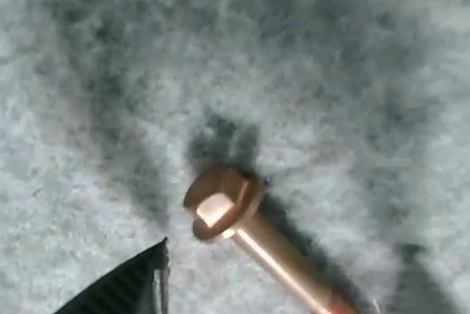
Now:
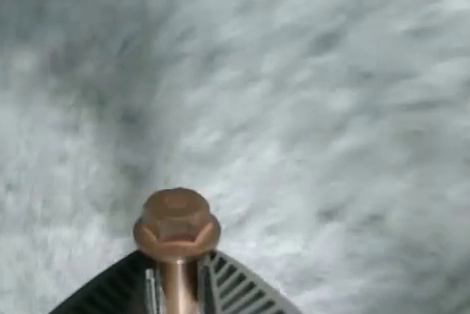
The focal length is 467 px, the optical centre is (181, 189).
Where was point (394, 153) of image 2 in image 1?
out of view
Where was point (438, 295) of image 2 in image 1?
out of view
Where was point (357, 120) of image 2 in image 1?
out of view
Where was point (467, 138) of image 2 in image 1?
out of view
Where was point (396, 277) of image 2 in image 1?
out of view
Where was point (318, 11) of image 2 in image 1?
out of view
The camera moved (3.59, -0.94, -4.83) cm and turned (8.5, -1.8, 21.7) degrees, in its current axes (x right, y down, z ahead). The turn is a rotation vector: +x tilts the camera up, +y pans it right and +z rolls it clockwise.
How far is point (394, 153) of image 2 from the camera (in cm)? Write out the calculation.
In image 1: out of view, so can't triangulate
Depth ≈ 15.3 cm
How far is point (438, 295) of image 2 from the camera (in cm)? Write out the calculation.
In image 1: out of view, so can't triangulate
Depth ≈ 17.1 cm
